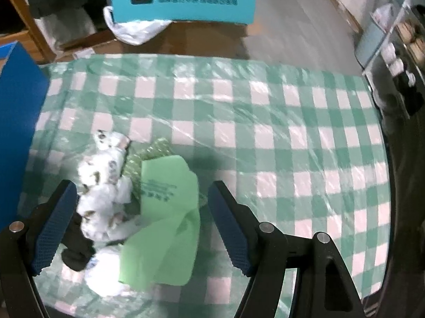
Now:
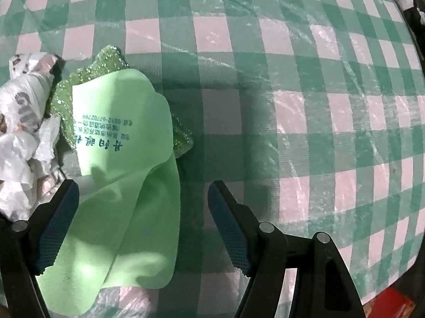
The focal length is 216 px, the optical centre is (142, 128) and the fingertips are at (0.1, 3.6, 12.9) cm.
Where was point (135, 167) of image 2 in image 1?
[175, 211]
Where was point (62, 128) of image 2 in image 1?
[131, 185]
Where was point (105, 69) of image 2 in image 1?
[161, 153]
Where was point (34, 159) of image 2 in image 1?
[115, 202]
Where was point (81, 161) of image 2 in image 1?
[142, 206]
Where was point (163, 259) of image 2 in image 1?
[186, 265]
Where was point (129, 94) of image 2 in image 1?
[175, 170]
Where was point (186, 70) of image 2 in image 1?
[207, 158]
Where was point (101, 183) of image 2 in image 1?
[154, 219]
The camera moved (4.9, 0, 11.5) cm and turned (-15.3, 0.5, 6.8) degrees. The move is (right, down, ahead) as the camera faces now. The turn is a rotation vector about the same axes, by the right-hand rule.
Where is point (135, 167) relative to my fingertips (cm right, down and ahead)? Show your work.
Same point in image 1: (175, 211)
Lens distortion: too large to triangulate
Estimated depth: about 14.0 cm
Right of the camera = (x - centre x) * depth / focal length = (135 - 142) * 14.0 / 216 = -0.5 cm
Down from the camera = (y - centre y) * depth / focal length = (167 - 128) * 14.0 / 216 = 2.5 cm
From the fingertips = (right, down, depth) - fingertips = (-0.5, 2.5, 14.0) - (0.1, 3.6, 12.9) = (-0.6, -1.1, 1.1) cm
Would the fingertips close on that exact spot? maybe
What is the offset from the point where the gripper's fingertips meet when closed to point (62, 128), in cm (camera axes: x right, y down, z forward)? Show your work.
Same point in image 1: (131, 185)
Lens distortion: small
Without the rotation = (131, 185) rotated by (15.3, -0.5, -6.8) degrees = (133, 127)
Shift in x = 133 - 62 = 71 px
Pixels from centre = 133 - 142 = -9 px
Depth = (focal length * move right - pixels from centre * move ahead) / shift = (216 * 4.9 - (-9) * 11.5) / 71 = (1058.4 - (-103.5)) / 71 = 1161.9 / 71 = 16.4 cm
Right of the camera: about -6.4 cm
Down from the camera: about 0.0 cm
From the fingertips = (right, down, depth) - fingertips = (-6.4, 0.0, 16.4) - (0.1, 3.6, 12.9) = (-6.5, -3.6, 3.5) cm
Would the fingertips close on that exact spot? no
